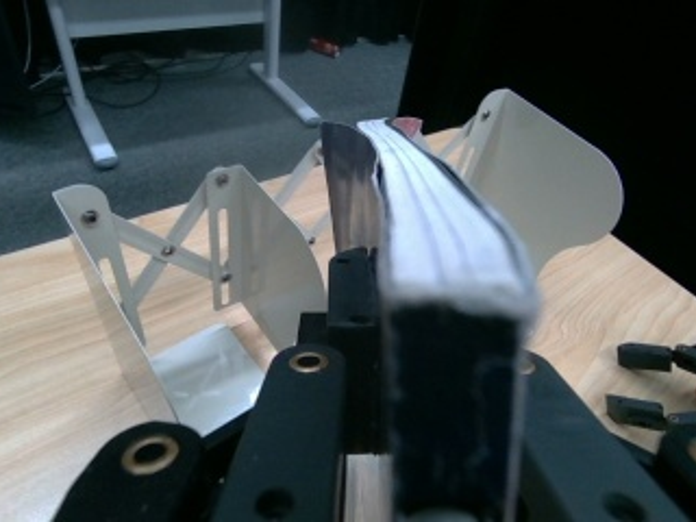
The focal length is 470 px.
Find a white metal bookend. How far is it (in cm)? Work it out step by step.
Pixel: (547, 179)
Opposite edges: (480, 106), (594, 240)
Size in pixels = sqrt((594 - 480)^2 + (240 - 106)^2) = 176 px
Real size ≈ 14.0 cm
Distance = focal length * real size / size in pixels = 470 * 14.0 / 176 = 37.4 cm
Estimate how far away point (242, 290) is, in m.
0.367
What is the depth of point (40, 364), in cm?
34.6
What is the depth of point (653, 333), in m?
0.451
